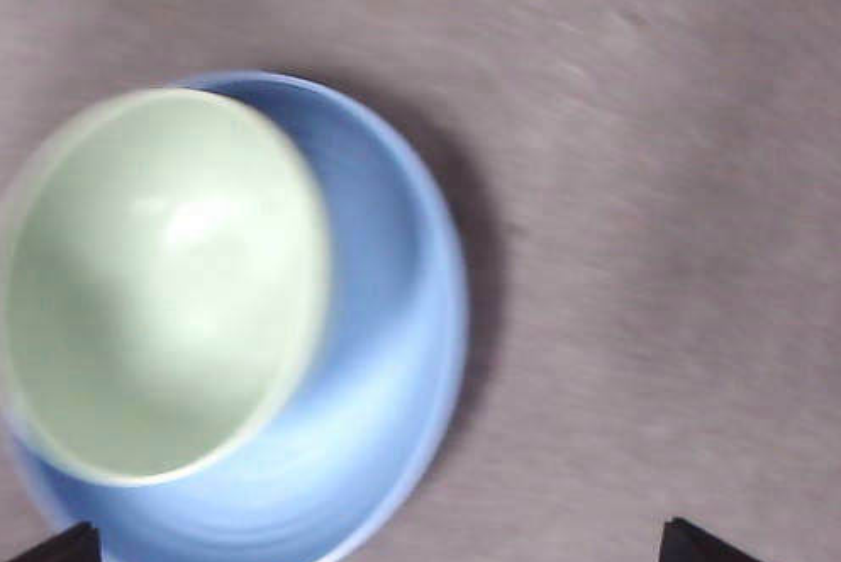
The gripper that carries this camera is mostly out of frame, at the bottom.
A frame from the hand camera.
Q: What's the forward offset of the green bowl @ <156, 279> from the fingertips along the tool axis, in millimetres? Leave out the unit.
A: 214
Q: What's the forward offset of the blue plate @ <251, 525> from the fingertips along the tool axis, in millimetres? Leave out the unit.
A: 154
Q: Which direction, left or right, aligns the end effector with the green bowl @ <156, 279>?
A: left
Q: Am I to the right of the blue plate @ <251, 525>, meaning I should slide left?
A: yep
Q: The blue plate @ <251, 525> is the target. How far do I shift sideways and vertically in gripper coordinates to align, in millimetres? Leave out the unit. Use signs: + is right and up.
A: -51, -97
